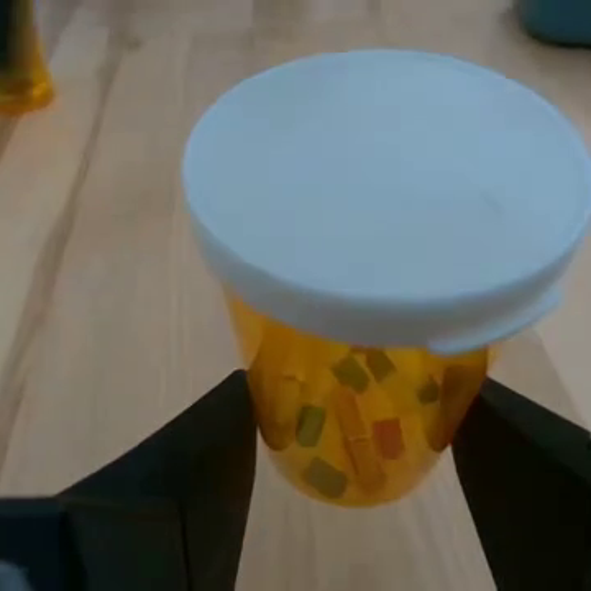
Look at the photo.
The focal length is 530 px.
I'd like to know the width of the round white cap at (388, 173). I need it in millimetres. Best guess: 44 millimetres.
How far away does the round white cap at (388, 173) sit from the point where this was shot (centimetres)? The round white cap at (388, 173) sits about 5.9 centimetres away.
